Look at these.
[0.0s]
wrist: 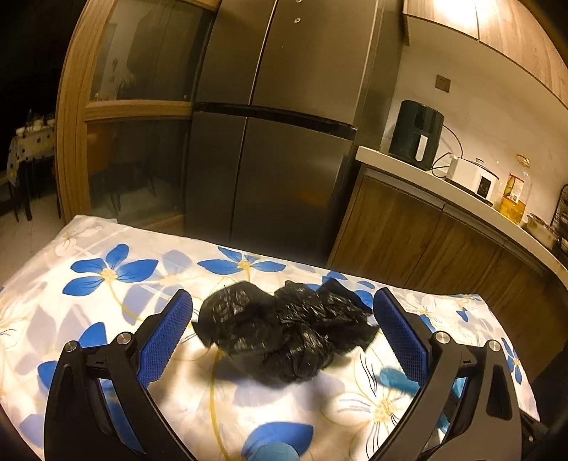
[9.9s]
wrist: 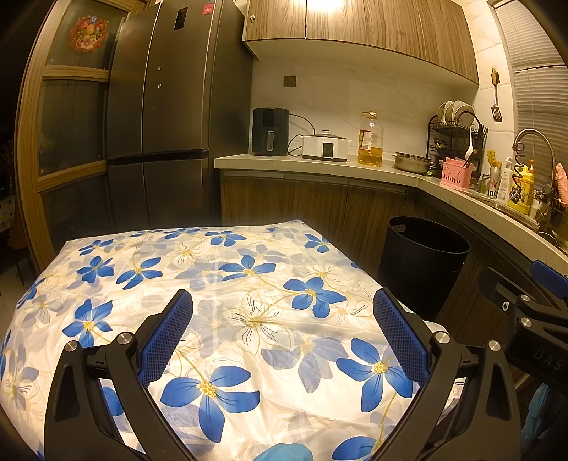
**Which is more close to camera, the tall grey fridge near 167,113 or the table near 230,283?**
table

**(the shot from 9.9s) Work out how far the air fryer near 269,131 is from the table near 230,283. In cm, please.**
105.1

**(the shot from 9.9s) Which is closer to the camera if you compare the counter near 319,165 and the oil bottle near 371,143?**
counter

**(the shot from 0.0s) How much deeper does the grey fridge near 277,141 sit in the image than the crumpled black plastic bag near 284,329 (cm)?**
53.7

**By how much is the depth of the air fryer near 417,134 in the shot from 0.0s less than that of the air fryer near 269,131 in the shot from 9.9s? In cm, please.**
42.4

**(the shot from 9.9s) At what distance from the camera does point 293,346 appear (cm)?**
24.9

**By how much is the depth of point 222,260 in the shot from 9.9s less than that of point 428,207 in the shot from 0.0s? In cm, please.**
17.7

